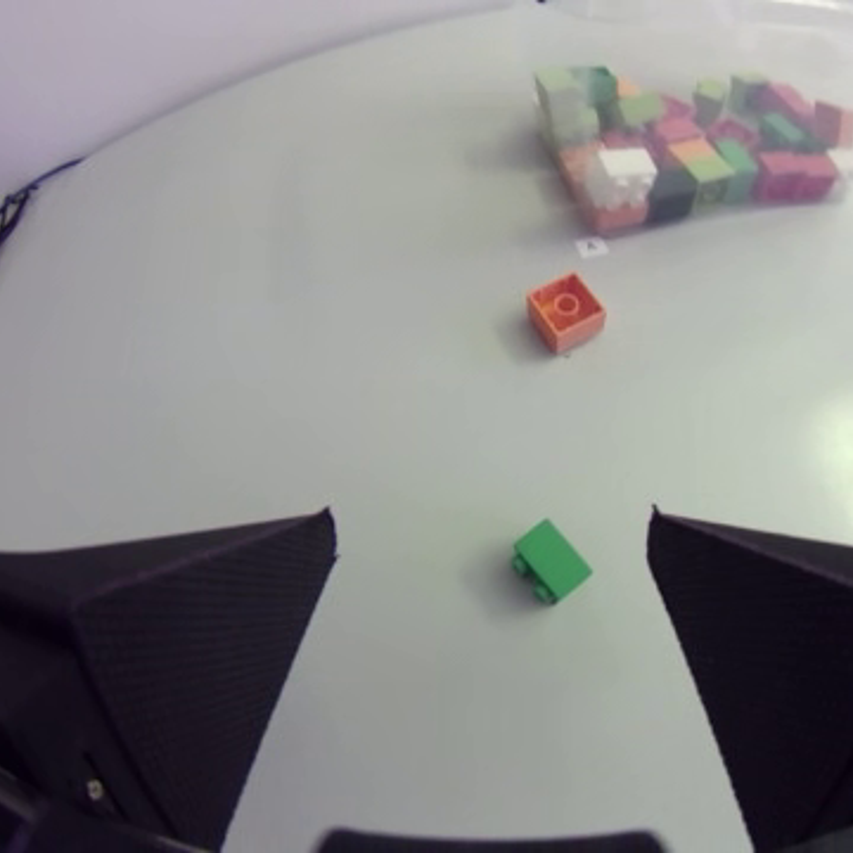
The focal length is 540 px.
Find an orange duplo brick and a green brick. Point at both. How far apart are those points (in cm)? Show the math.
Orange duplo brick: pixel (567, 316), depth ≈ 28.2 cm
Green brick: pixel (546, 558), depth ≈ 21.7 cm
Offset across the image ≈ 11.1 cm
Depth offset = 28.2 - 21.7 = 6.5 cm
Total distance = √(offset across the image² + depth offset²) = √(11.1² + 6.5²) = 12.9 cm
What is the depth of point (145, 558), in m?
0.057
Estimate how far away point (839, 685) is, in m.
0.046
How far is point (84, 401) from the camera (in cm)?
31.2
